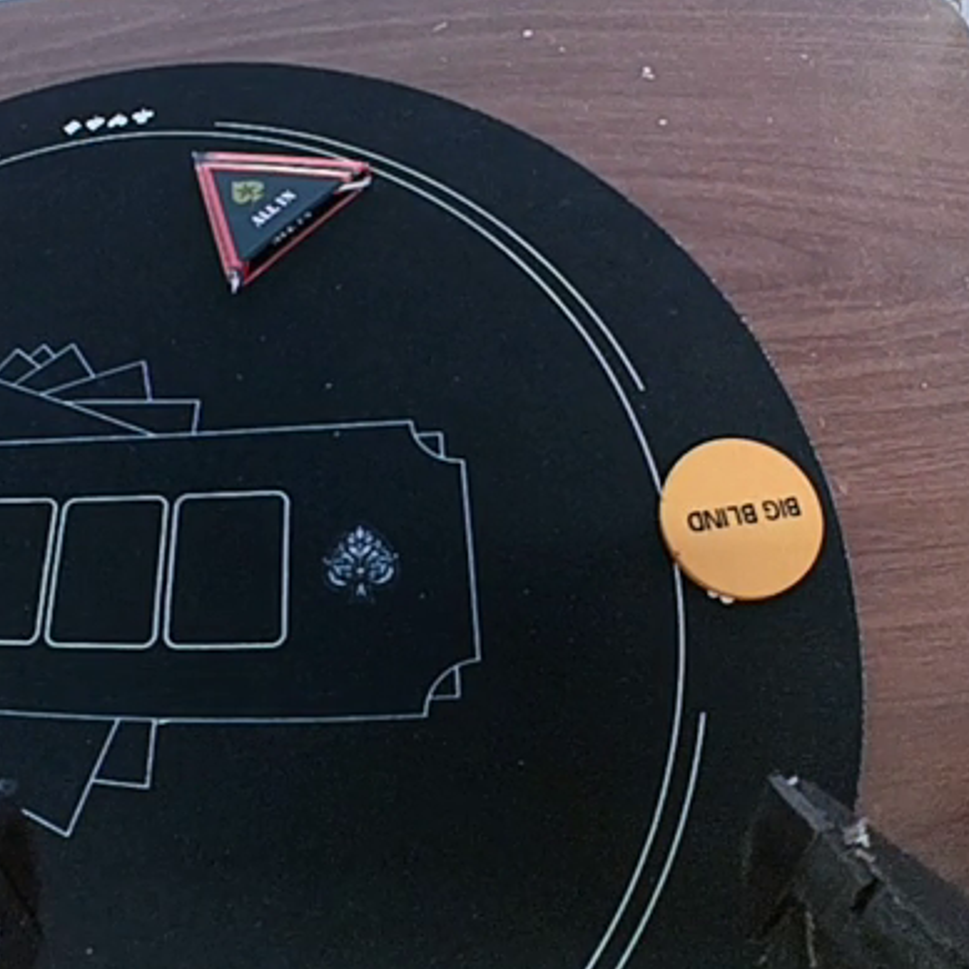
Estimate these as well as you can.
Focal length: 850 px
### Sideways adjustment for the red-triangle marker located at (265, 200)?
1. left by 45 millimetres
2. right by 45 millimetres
1.

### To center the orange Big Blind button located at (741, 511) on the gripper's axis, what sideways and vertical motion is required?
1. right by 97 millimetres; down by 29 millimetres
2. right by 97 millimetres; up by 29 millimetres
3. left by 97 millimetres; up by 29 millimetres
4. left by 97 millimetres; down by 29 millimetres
1.

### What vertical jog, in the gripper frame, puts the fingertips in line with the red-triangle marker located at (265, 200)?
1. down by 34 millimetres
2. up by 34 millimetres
2.

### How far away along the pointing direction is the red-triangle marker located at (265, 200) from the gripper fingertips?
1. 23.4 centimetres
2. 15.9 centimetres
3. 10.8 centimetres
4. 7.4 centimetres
1.

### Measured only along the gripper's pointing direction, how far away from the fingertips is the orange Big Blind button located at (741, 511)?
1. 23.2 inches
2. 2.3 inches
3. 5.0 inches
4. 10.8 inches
3.

